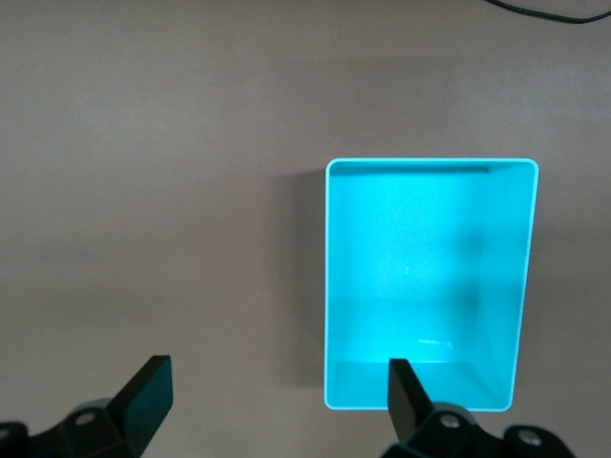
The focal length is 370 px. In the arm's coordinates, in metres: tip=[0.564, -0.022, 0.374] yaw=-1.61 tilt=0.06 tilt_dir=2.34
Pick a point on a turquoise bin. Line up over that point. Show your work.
Turquoise bin: pixel (427, 242)
Going straight down, the gripper lands at: (308, 230)
Error right in the image ≈ 0.171 m
Error up in the image ≈ -0.019 m
Image right, in the arm's axes = (cos(yaw), sin(yaw)) = (cos(-1.61), sin(-1.61)) = (-0.039, -0.999)
Image up, in the arm's axes = (-sin(yaw), cos(yaw)) = (0.999, -0.039)
Move = error right * image right + error up * image up = 0.171 * (-0.039, -0.999) + (-0.019) * (0.999, -0.039) = (-0.026, -0.170) m
Target = tip + move = (0.564, -0.022) + (-0.026, -0.170) = (0.538, -0.192) m
Distance to move = sqrt((-0.026)^2 + (-0.170)^2) = 0.172 m
Already lined up (within 0.02 m)? 0.172 >= 0.02, so no
